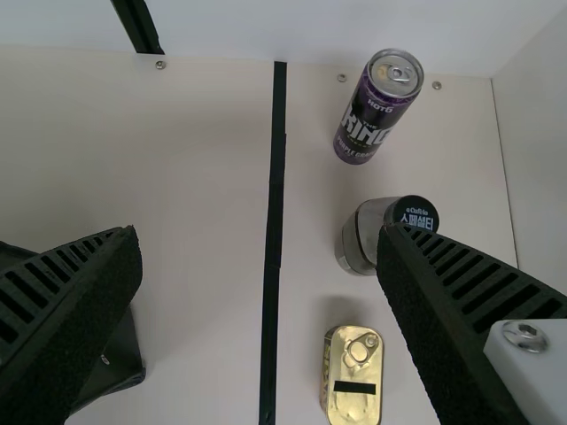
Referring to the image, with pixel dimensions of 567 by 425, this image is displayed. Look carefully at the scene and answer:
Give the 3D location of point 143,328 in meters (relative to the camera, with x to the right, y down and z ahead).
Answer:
(-0.158, 0.131, 0.389)

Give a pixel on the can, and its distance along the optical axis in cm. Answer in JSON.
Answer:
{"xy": [376, 110], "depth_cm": 33.8}

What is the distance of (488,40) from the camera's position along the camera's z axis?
1.464ft

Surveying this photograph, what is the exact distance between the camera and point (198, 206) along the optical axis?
1.415 feet

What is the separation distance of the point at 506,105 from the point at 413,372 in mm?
379

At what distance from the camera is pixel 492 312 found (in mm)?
72

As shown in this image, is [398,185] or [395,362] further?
[398,185]

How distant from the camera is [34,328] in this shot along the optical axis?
0.225 feet

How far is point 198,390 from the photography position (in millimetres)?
375

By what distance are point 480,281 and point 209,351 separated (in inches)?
14.13

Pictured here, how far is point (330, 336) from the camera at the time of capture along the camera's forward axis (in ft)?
1.229

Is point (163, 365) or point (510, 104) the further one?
point (510, 104)

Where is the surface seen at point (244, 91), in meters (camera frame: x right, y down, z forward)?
(-0.054, -0.166, 0.480)

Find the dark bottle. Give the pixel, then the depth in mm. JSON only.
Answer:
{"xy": [362, 237], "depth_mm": 312}

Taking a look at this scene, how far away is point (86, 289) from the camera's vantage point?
82 mm

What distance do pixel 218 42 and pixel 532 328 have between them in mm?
494

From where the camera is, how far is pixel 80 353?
0.078 metres

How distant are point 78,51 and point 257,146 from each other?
289mm

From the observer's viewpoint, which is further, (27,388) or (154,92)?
(154,92)
